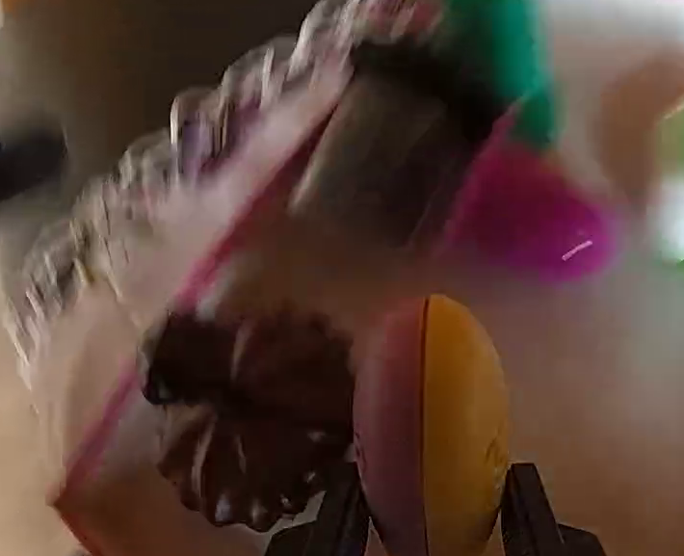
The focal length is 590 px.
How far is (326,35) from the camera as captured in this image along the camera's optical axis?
0.31 m

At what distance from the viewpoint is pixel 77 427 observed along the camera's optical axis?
223 millimetres

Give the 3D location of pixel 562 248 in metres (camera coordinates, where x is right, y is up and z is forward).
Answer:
(0.063, 0.009, 0.163)

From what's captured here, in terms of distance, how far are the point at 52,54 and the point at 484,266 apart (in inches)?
19.08

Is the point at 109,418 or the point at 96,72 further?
the point at 96,72

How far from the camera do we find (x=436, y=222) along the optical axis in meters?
0.18

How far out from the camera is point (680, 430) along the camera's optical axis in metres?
0.14

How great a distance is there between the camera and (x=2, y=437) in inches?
48.58

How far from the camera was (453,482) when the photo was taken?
94mm

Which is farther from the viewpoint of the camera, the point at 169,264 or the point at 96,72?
the point at 96,72

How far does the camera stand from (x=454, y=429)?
95mm

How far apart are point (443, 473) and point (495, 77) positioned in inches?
5.90

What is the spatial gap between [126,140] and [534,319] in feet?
0.84

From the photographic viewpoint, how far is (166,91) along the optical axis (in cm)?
34.0

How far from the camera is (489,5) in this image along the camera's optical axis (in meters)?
0.18

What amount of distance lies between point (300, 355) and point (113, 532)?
0.09m

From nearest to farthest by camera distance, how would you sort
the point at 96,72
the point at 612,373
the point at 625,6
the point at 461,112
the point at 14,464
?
the point at 612,373
the point at 461,112
the point at 625,6
the point at 96,72
the point at 14,464

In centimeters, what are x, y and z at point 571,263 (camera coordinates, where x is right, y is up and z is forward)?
(6.6, 0.5, 16.4)

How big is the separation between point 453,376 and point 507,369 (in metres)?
0.08

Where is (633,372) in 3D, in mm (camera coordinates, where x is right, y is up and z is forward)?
(83, -26, 153)

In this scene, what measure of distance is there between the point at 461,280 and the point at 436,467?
10.2 cm

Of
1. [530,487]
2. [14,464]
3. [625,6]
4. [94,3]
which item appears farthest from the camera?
[14,464]

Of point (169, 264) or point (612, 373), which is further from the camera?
point (169, 264)
